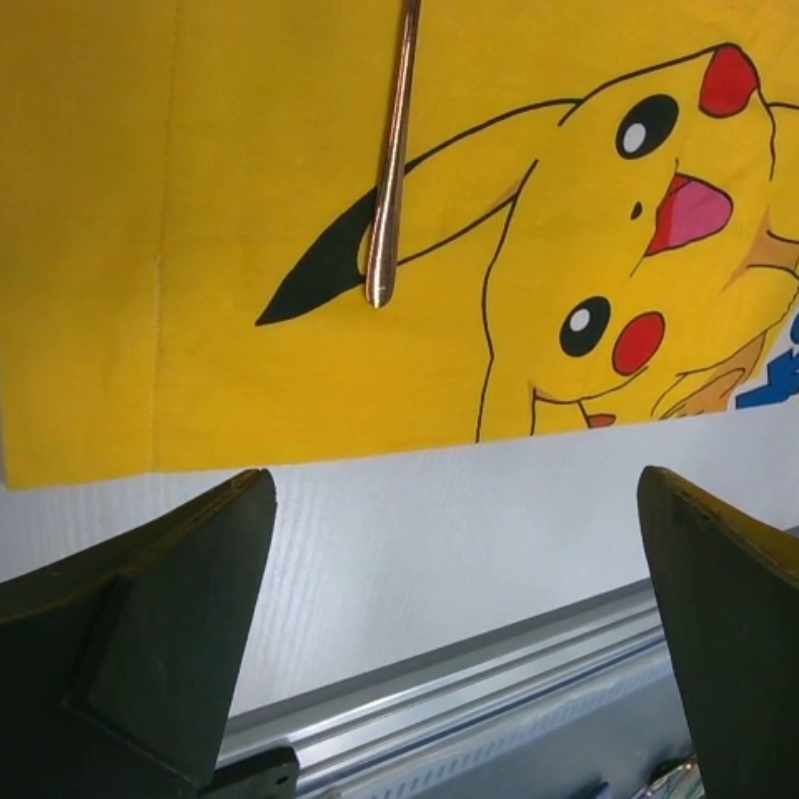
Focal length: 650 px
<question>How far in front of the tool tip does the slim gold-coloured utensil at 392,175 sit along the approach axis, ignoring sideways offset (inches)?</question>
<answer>4.2 inches in the pointing direction.</answer>
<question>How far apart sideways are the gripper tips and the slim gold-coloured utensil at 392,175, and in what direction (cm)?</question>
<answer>About 2.0 centimetres left.</answer>
